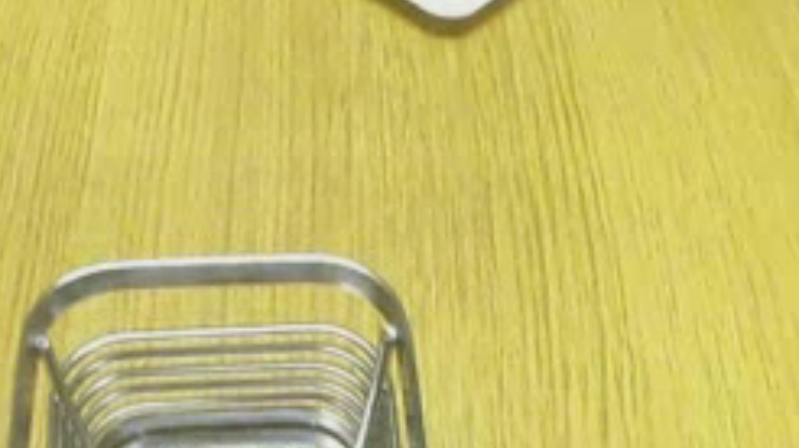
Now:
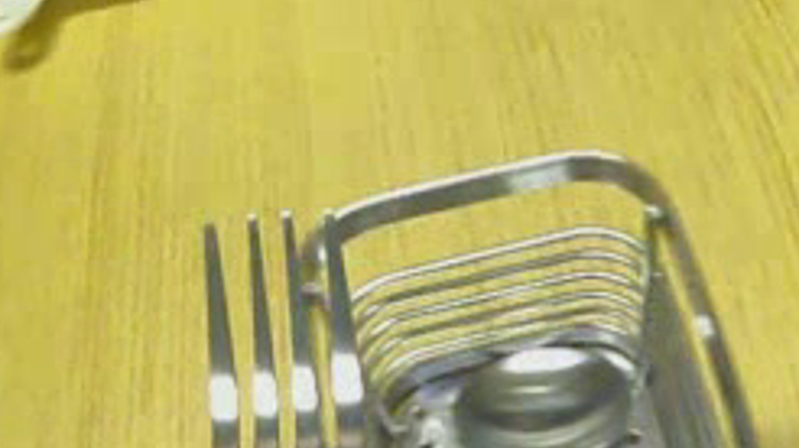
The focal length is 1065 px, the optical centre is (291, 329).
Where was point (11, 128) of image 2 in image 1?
out of view
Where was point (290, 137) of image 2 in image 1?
[70, 155]
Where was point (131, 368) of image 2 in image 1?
out of view
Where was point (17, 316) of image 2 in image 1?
out of view
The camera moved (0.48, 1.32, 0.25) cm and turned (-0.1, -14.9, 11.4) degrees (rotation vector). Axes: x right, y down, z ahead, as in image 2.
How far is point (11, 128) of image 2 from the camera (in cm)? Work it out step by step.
In image 1: out of view, so can't triangulate
Depth by eye ~ 39.6 cm
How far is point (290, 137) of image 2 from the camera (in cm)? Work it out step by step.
In image 1: (70, 155)
Lens distortion: too large to triangulate
Depth by eye ~ 34.5 cm
